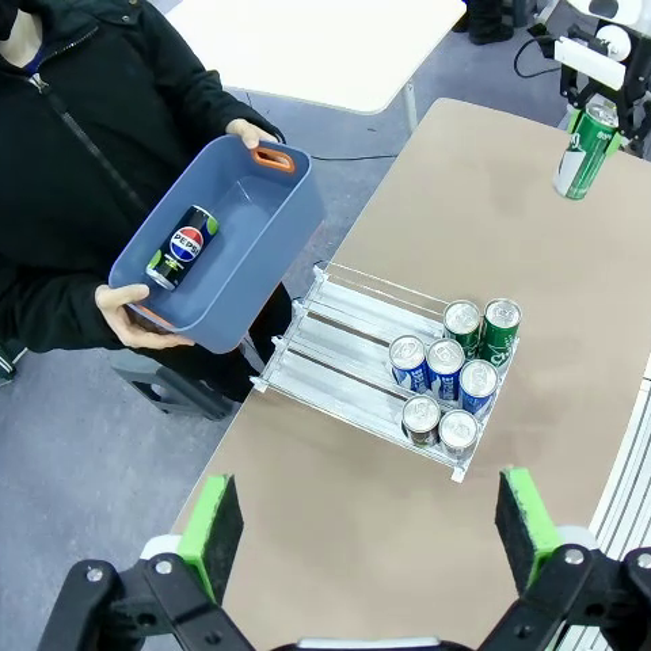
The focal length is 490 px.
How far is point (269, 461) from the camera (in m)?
0.77
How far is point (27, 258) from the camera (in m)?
0.57
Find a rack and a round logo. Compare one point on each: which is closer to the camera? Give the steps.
Rack: pixel (330, 362), depth ≈ 81.9 cm
Round logo: pixel (187, 243), depth ≈ 63.2 cm
Compare the depths: 63.2 < 81.9
Answer: round logo
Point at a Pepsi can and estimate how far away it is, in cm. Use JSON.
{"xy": [170, 265], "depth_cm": 62.8}
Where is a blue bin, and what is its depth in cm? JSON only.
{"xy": [261, 193], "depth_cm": 71.2}
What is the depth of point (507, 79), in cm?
226.2
